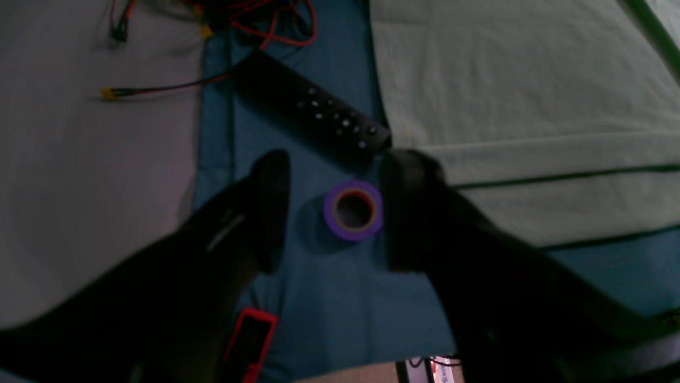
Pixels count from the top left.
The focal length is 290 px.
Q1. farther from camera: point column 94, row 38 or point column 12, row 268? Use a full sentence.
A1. Given point column 94, row 38 and point column 12, row 268, the farther one from the lens is point column 94, row 38.

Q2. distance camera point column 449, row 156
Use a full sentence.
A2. The depth of point column 449, row 156 is 266 mm.

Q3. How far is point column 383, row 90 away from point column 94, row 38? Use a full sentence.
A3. Going straight from point column 383, row 90 to point column 94, row 38 covers 292 mm.

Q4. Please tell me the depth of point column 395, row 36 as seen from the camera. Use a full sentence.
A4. From where the picture was taken, point column 395, row 36 is about 295 mm away.

